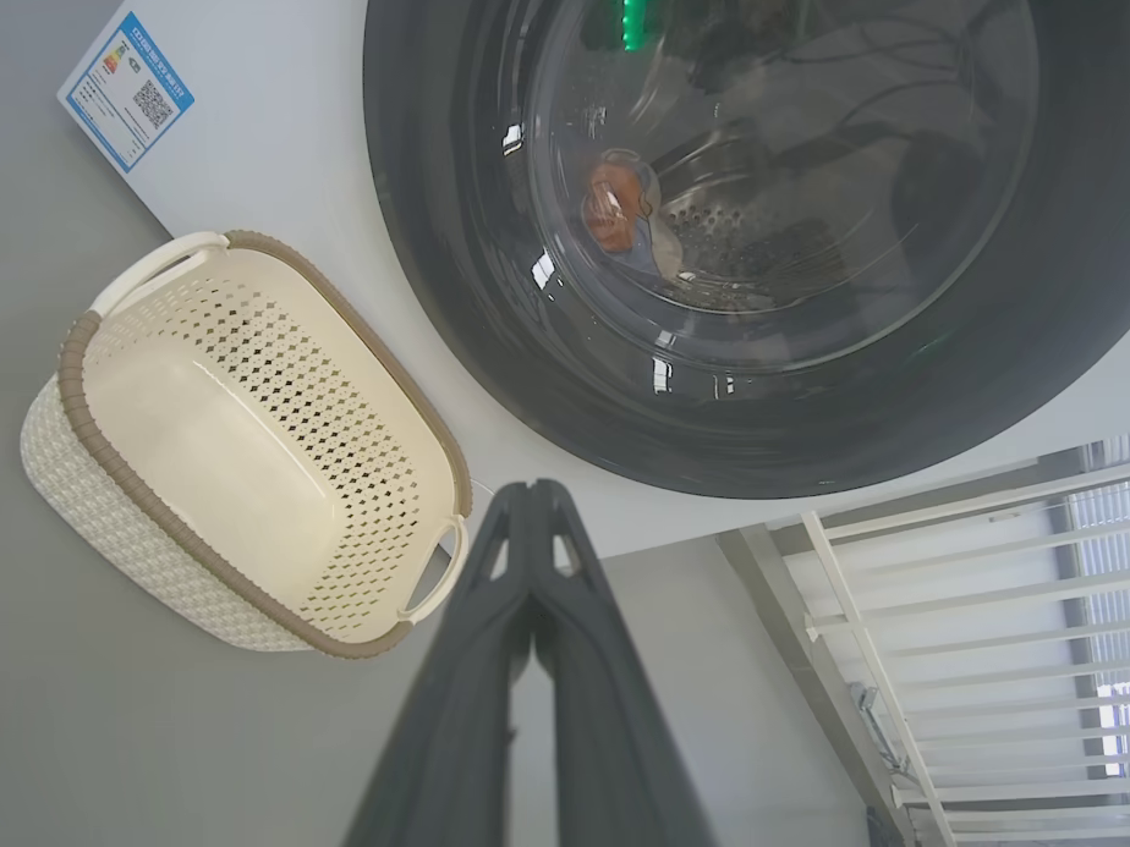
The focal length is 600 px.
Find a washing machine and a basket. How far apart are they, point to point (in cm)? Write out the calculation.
Washing machine: at (794, 237), depth ≈ 39.5 cm
Basket: at (239, 451), depth ≈ 48.8 cm
Offset in the image plane ≈ 44.7 cm
Depth offset = 48.8 - 39.5 = 9.3 cm
Straight-line distance = √(offset in the image plane² + depth offset²) = √(44.7² + 9.3²) = 45.7 cm
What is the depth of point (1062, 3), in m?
0.253
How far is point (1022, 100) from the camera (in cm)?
28.9
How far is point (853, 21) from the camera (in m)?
0.316
